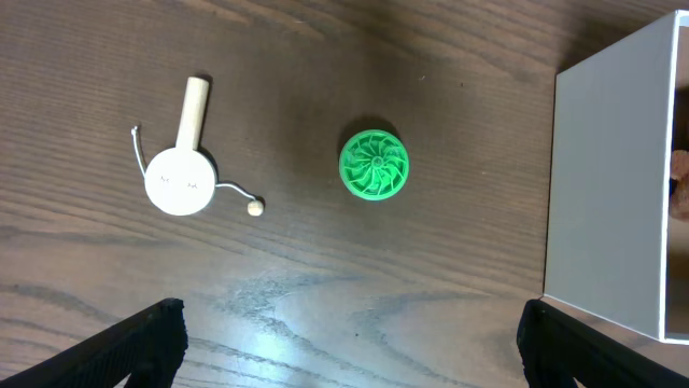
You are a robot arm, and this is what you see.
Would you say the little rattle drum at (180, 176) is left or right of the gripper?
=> left
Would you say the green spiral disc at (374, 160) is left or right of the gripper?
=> right
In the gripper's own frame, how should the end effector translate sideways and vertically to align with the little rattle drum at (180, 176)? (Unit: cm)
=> left 12.3 cm and down 2.9 cm
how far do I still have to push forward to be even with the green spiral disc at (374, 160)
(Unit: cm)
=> ~16.7 cm
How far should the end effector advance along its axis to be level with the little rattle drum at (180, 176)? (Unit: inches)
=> ~6.6 in
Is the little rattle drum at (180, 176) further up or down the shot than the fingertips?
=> up
